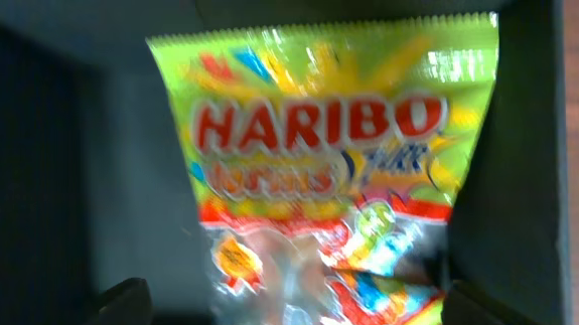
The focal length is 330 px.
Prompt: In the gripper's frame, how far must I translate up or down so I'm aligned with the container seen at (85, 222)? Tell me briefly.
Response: Move the gripper 0.8 in down.

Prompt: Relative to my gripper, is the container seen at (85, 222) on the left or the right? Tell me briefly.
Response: Going by the photo, left.

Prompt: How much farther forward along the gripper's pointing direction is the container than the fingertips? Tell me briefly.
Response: About 2.7 in along the axis.

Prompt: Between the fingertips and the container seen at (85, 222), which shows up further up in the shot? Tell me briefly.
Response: In the shot, the container seen at (85, 222) appears further up.

